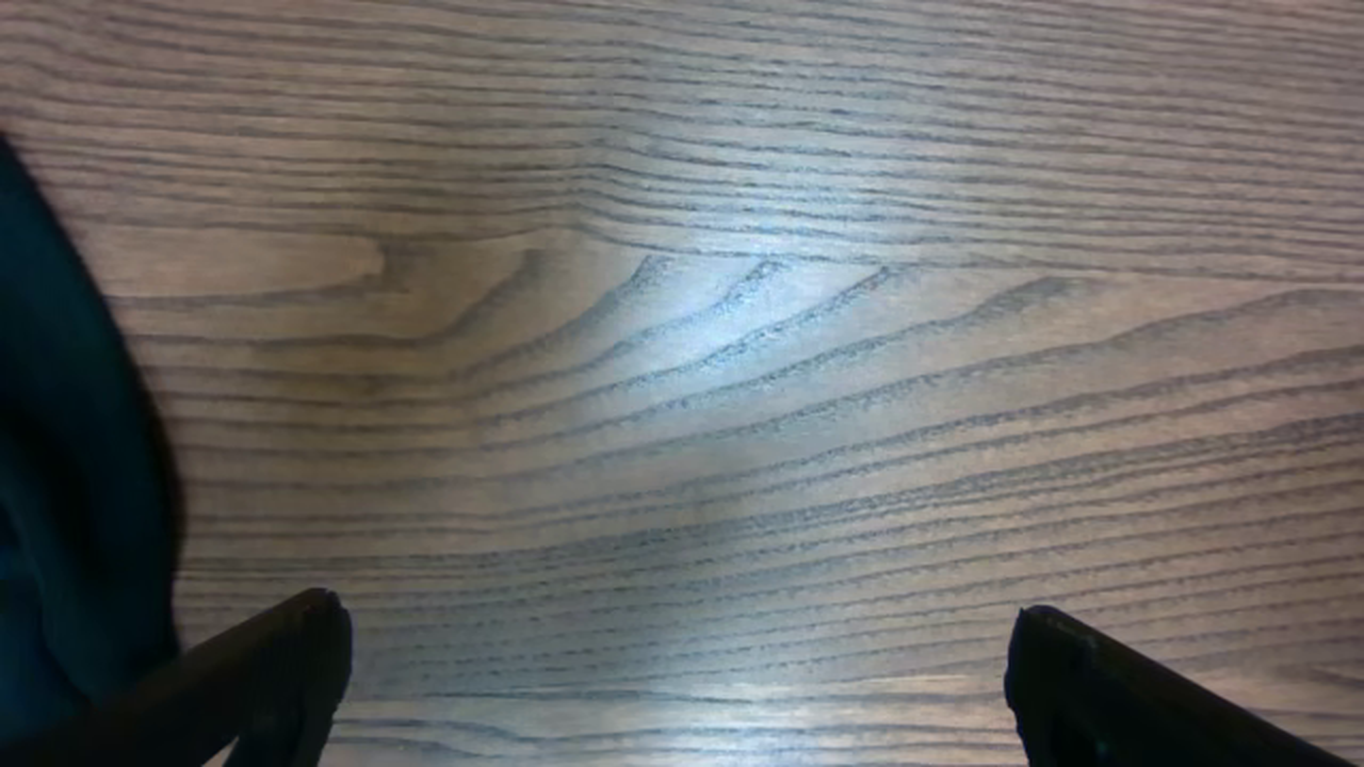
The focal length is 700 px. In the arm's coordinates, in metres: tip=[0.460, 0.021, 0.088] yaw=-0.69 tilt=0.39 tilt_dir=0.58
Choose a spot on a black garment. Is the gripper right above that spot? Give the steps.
Black garment: pixel (88, 531)
Going straight down, the gripper lands at: (640, 481)
Error right in the image ≈ -0.123 m
Error up in the image ≈ -0.003 m
Image right, in the arm's axes = (cos(yaw), sin(yaw)) = (cos(-0.69), sin(-0.69)) = (0.771, -0.637)
Image up, in the arm's axes = (-sin(yaw), cos(yaw)) = (0.637, 0.771)
Move = error right × image right + error up × image up = -0.123 × (0.771, -0.637) + (-0.003) × (0.637, 0.771) = (-0.097, 0.076) m
Goal = tip + move = (0.460, 0.021) + (-0.097, 0.076) = (0.363, 0.097) m
Length of the move = √((-0.097)² + 0.076²) = 0.123 m
Lined up (within 0.02 m)? 0.123 ≥ 0.02, so no
